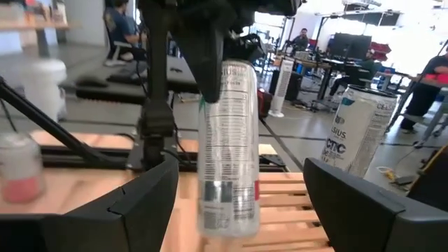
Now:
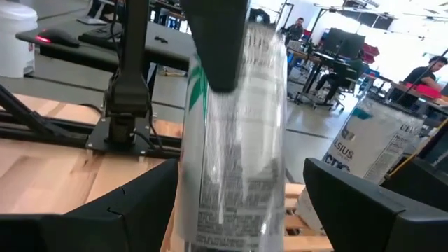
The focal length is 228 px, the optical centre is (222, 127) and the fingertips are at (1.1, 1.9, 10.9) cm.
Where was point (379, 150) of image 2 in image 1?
[365, 128]
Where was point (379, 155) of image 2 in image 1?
[365, 132]
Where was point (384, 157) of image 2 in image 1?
[370, 133]
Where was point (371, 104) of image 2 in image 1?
[352, 92]
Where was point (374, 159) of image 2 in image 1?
[362, 136]
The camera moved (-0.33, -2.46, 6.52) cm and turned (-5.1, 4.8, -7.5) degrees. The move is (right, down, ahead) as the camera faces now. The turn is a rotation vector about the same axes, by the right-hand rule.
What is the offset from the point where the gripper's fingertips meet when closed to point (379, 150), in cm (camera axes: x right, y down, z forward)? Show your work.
Match in image 1: (365, 128)
Lens distortion: small
Corrected for the turn = (365, 128) rotated by (5.1, -4.8, 7.5) degrees = (340, 125)
Disparity in x = 340 - 379 = -39 px
Pixels from centre = 340 - 222 = 118 px
Depth = (focal length · move right - pixels from centre · move ahead) / disparity = (228 · (-0.33) - 118 · 6.52) / (-39) = (-75.24 - 769.36) / (-39) = -844.6 / (-39) = 21.7 cm
Right of the camera ≈ 15.2 cm
Down from the camera ≈ 2.3 cm
From the fingertips = (right, down, depth) - fingertips = (15.2, 2.3, 21.7) - (1.1, 1.9, 10.9) = (14.1, 0.4, 10.8) cm
Between the fingers? no
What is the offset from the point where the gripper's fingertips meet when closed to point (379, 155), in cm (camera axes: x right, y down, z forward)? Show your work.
Match in image 1: (365, 132)
Lens distortion: small
Corrected for the turn = (365, 132) rotated by (5.1, -4.8, 7.5) degrees = (339, 129)
Disparity in x = 339 - 379 = -40 px
Pixels from centre = 339 - 222 = 117 px
Depth = (focal length · move right - pixels from centre · move ahead) / disparity = (228 · (-0.33) - 117 · 6.52) / (-40) = (-75.24 - 762.84) / (-40) = -838.08 / (-40) = 21.0 cm
Right of the camera ≈ 14.7 cm
Down from the camera ≈ 2.7 cm
From the fingertips = (right, down, depth) - fingertips = (14.7, 2.7, 21.0) - (1.1, 1.9, 10.9) = (13.6, 0.8, 10.1) cm
Between the fingers? no
